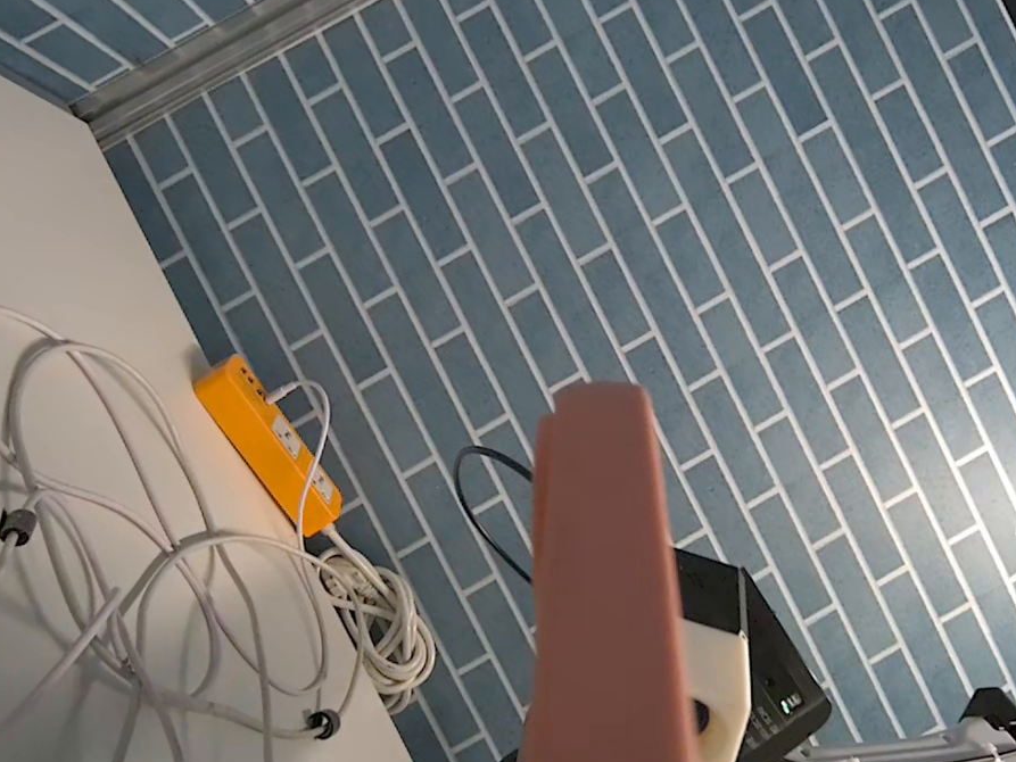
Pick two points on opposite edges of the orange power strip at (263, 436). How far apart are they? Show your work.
Real size ≈ 15.1 cm
Opposite edges: (214, 369), (327, 525)
Size in pixels = sqrt((327 - 214)^2 + (525 - 369)^2) = 193 px
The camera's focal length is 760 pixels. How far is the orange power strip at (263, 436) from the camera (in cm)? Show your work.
Depth = focal length * real size / size in pixels = 760 * 15.1 / 193 = 59.5 cm
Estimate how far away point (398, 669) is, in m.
0.675
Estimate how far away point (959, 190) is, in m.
0.714
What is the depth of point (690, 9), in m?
0.696
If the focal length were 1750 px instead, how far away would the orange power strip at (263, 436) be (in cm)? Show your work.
Depth = focal length * real size / size in pixels = 1750 * 15.1 / 193 = 136.9 cm
